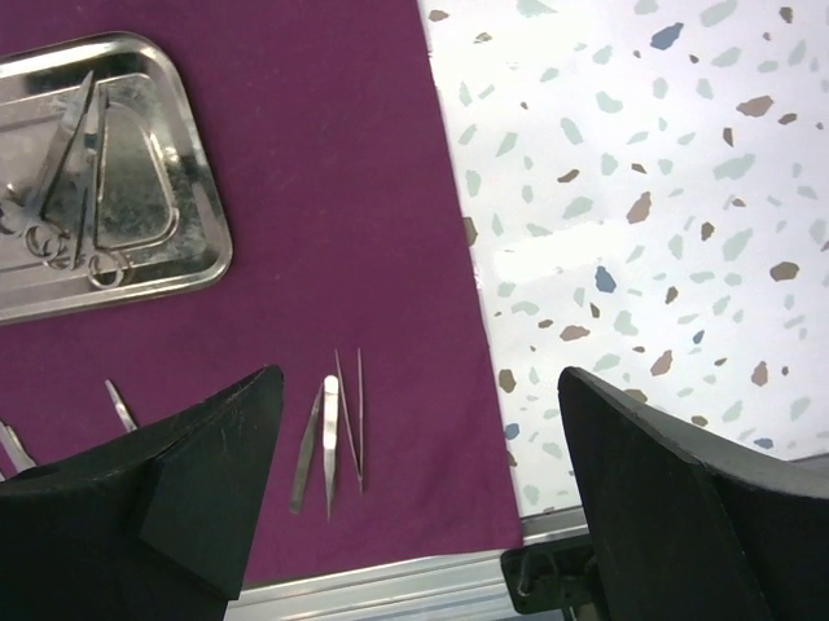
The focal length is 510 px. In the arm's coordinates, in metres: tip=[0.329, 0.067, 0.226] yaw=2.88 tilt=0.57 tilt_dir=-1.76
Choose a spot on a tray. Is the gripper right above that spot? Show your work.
Tray: pixel (159, 207)
Where the gripper would land: (439, 250)
Error right in the image ≈ -0.192 m
Error up in the image ≈ 0.030 m
Image right, in the arm's axes = (cos(yaw), sin(yaw)) = (cos(2.88), sin(2.88)) = (-0.966, 0.259)
Image up, in the arm's axes = (-sin(yaw), cos(yaw)) = (-0.259, -0.966)
Move = error right × image right + error up × image up = -0.192 × (-0.966, 0.259) + 0.030 × (-0.259, -0.966) = (0.178, -0.079) m
Target = tip + move = (0.329, 0.067) + (0.178, -0.079) = (0.507, -0.012) m
Distance to move = √(0.178² + (-0.079)²) = 0.195 m
Lined up (within 0.02 m)? 0.195 ≥ 0.02, so no
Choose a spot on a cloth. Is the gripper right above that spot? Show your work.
Cloth: pixel (312, 93)
Where the gripper would land: (439, 250)
Error right in the image ≈ -0.081 m
Error up in the image ≈ 0.101 m
Image right, in the arm's axes = (cos(yaw), sin(yaw)) = (cos(2.88), sin(2.88)) = (-0.966, 0.259)
Image up, in the arm's axes = (-sin(yaw), cos(yaw)) = (-0.259, -0.966)
Move = error right × image right + error up × image up = -0.081 × (-0.966, 0.259) + 0.101 × (-0.259, -0.966) = (0.052, -0.119) m
Target = tip + move = (0.329, 0.067) + (0.052, -0.119) = (0.381, -0.052) m
Distance to move = √(0.052² + (-0.119)²) = 0.130 m
Lined up (within 0.02 m)? 0.130 ≥ 0.02, so no
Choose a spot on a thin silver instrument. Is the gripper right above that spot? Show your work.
Thin silver instrument: pixel (308, 439)
Where the gripper would land: (439, 250)
Error right in the image ≈ -0.104 m
Error up in the image ≈ -0.154 m
Image right, in the arm's axes = (cos(yaw), sin(yaw)) = (cos(2.88), sin(2.88)) = (-0.966, 0.259)
Image up, in the arm's axes = (-sin(yaw), cos(yaw)) = (-0.259, -0.966)
Move = error right × image right + error up × image up = -0.104 × (-0.966, 0.259) + (-0.154) × (-0.259, -0.966) = (0.140, 0.122) m
Target = tip + move = (0.329, 0.067) + (0.140, 0.122) = (0.469, 0.189) m
Distance to move = √(0.140² + 0.122²) = 0.186 m
Lined up (within 0.02 m)? 0.186 ≥ 0.02, so no
